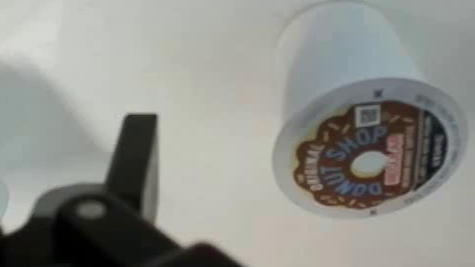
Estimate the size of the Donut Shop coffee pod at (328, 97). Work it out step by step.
Actual size ≈ 5.9 cm
Edges: (279, 38), (414, 200)
Size in pixels = √((414 - 279)² + (200 - 38)²) = 211 px
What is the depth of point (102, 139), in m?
0.241
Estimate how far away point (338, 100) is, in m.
0.173
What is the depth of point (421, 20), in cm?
21.7
